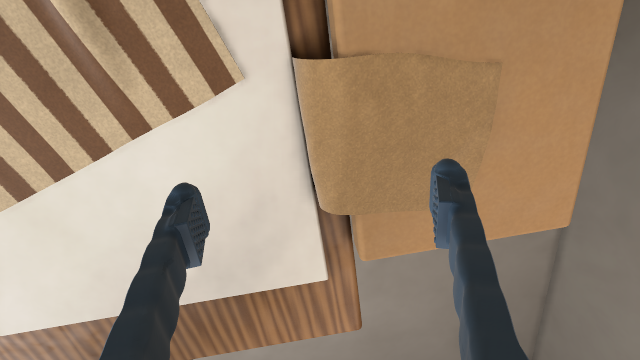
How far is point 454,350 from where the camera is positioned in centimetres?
167.9

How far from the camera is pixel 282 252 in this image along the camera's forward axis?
0.398m

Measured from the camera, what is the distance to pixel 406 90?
289 mm

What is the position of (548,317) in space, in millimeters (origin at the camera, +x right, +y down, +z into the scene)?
(1152, 693, 1576)

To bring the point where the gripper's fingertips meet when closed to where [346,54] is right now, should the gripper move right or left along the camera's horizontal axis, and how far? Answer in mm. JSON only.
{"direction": "right", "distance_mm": 26}

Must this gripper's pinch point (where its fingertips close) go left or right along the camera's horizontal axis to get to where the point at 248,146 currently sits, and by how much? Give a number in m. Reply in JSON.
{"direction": "left", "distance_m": 0.074}

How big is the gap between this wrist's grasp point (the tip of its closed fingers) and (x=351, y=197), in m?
0.159

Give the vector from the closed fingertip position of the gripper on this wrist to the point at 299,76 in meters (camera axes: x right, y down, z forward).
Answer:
(-0.017, -0.107, 0.119)

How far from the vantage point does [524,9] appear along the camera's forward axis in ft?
0.884

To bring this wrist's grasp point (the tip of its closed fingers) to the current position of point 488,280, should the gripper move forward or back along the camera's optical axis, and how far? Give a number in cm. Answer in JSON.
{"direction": "back", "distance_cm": 8.3}

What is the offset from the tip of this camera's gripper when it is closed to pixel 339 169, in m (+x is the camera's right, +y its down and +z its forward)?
(0.022, -0.019, 0.141)

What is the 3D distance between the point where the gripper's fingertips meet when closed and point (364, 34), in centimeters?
16.5

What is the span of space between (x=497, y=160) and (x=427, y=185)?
7.7cm

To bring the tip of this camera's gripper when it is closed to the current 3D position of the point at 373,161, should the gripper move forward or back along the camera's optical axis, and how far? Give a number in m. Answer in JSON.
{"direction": "forward", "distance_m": 0.139}

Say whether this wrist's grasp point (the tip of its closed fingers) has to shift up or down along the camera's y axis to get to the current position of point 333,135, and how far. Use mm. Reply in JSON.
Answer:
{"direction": "up", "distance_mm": 52}

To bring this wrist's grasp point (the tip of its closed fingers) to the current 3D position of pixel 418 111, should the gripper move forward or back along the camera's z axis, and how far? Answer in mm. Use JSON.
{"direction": "forward", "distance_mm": 121}

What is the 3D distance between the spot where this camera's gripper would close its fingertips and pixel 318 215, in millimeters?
216

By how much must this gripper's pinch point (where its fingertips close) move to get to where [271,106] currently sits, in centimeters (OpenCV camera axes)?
(-4.7, -8.4, 14.4)

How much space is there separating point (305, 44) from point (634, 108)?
124.7 cm

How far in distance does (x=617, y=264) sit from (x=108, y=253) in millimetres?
1577
